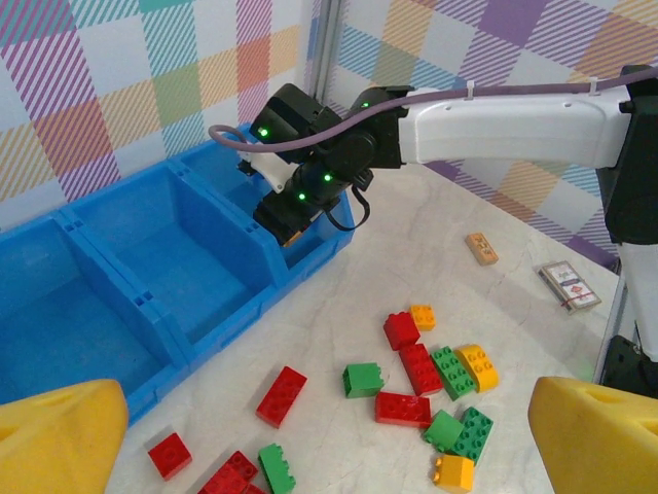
From the viewpoint of this photo, the tan tile @ [480, 248] is 0.689 metres away.
The distance from the spot at pixel [625, 321] to the card @ [569, 284] is 0.108 metres.
The tan tile @ [480, 248] and the spot at pixel [182, 81] sit about 0.563 metres from each other.
